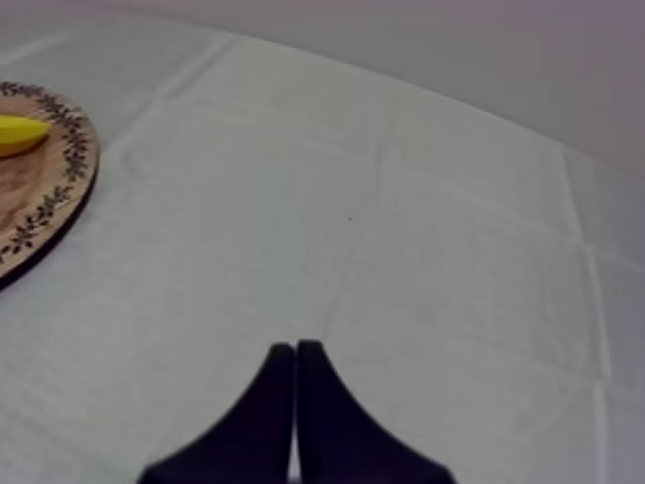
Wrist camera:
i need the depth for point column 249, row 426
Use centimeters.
7.3 cm
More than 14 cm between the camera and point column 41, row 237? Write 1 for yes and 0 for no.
1
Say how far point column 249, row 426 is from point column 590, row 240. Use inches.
19.2 in
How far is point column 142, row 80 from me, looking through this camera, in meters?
0.482 m
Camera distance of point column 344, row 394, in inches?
3.4 in
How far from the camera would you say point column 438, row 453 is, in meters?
0.277 m
